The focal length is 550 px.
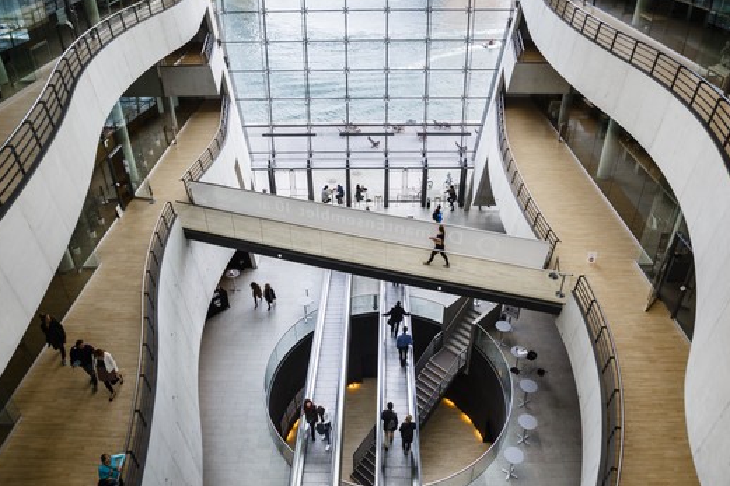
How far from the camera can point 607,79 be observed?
11.3m

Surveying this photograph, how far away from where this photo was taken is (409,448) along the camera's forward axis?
40.5ft

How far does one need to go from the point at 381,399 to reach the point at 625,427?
6197 mm

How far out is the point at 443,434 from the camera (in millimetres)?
16681

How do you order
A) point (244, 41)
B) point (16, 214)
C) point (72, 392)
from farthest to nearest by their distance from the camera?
point (244, 41), point (72, 392), point (16, 214)

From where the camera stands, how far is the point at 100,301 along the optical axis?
1091 cm

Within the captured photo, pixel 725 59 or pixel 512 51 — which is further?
pixel 512 51

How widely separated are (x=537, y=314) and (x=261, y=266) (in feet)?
30.9

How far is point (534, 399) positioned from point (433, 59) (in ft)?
43.0

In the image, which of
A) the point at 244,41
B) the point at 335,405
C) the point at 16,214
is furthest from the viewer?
the point at 244,41

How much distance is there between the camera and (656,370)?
9.36 m

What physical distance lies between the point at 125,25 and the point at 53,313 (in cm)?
683

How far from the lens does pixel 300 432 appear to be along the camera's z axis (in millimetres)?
12082

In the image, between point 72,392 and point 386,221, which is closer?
point 72,392

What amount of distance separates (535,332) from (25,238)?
12949mm

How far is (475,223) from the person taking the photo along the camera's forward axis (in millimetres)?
21126

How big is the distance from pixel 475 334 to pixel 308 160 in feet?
32.2

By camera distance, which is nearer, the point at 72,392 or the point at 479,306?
the point at 72,392

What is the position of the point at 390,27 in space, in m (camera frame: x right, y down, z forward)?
(0.92, -7.88, 19.59)

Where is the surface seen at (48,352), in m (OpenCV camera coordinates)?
(-5.61, 1.92, 9.82)

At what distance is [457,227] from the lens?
1204cm

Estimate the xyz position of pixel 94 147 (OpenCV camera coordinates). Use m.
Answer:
(-5.02, -1.78, 10.06)

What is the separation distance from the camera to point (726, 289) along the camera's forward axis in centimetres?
603
